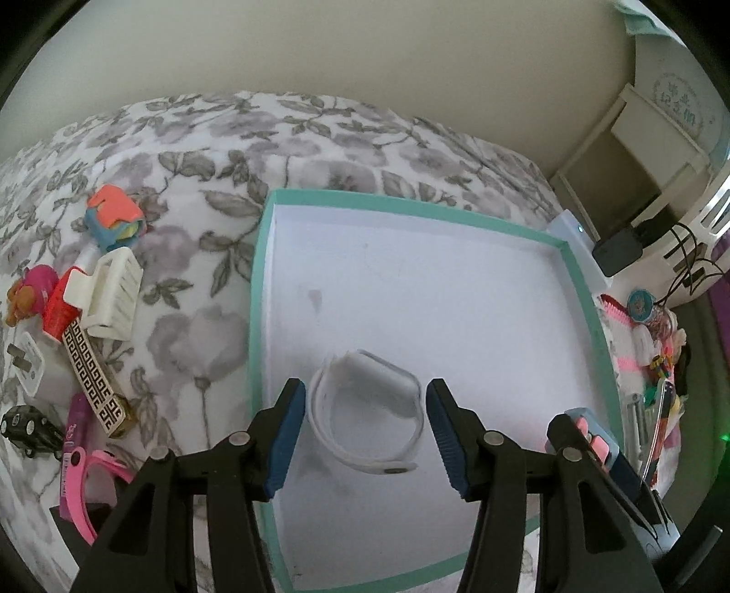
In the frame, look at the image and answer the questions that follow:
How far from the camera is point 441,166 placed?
0.272 meters

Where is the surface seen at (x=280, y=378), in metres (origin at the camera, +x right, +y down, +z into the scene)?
(-0.045, 0.035, 0.143)

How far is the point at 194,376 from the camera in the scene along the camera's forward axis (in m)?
0.132

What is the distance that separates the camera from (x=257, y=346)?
0.124 m

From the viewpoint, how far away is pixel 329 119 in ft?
0.860

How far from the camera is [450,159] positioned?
284 millimetres

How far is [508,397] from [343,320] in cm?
12.7

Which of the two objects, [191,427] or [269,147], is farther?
[269,147]

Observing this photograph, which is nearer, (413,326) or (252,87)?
(413,326)

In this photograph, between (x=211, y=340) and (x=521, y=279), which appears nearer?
(x=211, y=340)

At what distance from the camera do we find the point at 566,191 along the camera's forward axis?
15.69 inches

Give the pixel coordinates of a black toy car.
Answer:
[29, 431]

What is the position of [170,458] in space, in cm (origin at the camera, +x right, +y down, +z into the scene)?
(-5.8, 4.3, 6.1)

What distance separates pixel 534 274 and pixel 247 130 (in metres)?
0.321

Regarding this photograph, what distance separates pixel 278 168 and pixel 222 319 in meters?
0.132

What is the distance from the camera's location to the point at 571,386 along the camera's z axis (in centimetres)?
19.5

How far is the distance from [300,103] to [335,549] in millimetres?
422

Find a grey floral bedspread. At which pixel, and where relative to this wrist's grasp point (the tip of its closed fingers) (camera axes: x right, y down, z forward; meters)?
(191, 327), offset (-0.101, -0.026, 0.012)

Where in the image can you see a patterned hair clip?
(94,379)

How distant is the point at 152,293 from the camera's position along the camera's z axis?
142mm
